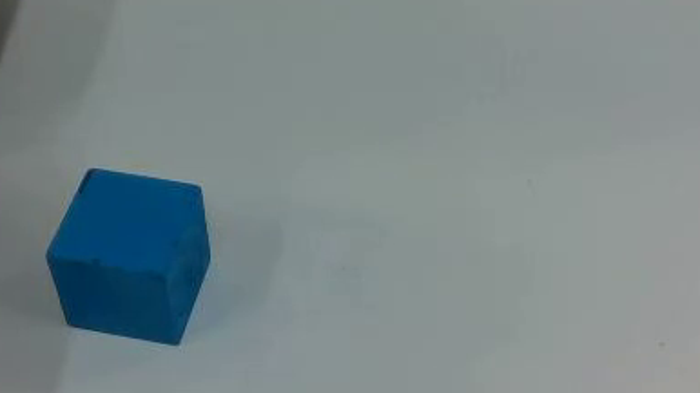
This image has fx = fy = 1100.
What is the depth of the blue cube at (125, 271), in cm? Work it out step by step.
Physical size ≈ 6.7 cm
Endpoints: (114, 333), (143, 176)
Apparent size = √((143 − 114)² + (333 − 176)²) = 160 px
Distance from the camera = focal length × physical size ÷ apparent size = 1100 × 6.7 ÷ 160 = 46.1 cm
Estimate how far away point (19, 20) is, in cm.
60.4
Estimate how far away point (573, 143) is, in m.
0.541
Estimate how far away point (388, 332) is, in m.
0.470
